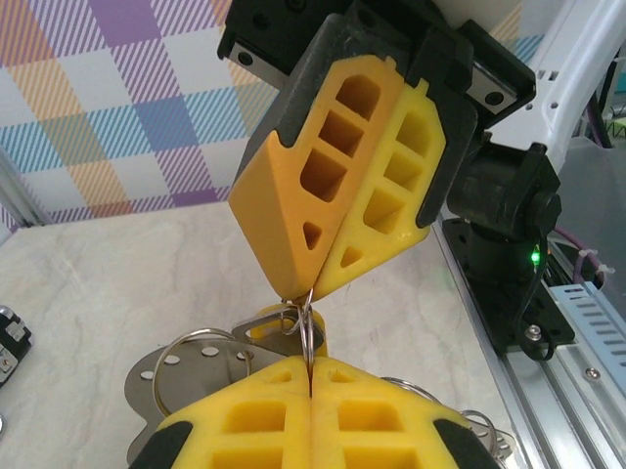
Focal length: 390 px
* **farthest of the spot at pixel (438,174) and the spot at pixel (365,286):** The spot at pixel (365,286).
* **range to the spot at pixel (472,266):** 0.404 meters.
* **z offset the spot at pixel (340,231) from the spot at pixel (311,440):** 0.034 meters.
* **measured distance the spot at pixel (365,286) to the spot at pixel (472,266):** 0.117 meters.
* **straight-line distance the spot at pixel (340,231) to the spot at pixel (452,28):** 0.081 meters.
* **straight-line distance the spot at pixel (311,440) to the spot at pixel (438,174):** 0.075 meters.
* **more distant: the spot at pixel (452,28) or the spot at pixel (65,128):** The spot at pixel (65,128).
